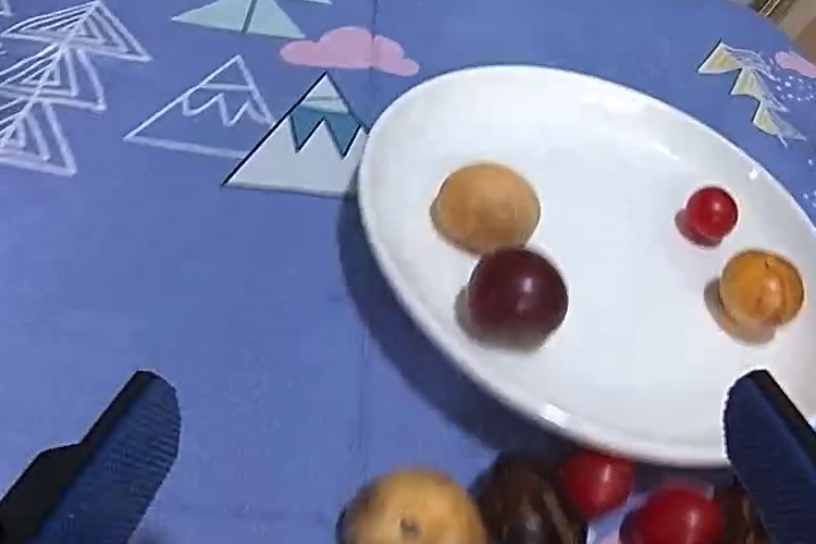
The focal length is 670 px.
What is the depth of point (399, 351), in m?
0.265
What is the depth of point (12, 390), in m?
0.201
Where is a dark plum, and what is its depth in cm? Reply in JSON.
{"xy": [518, 297], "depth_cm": 25.0}
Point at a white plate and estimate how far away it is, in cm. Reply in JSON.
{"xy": [603, 392], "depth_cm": 26.2}
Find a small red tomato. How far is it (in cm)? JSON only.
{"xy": [708, 215], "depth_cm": 33.9}
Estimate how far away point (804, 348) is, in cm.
29.5
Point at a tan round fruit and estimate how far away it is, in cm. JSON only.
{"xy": [485, 205], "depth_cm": 29.4}
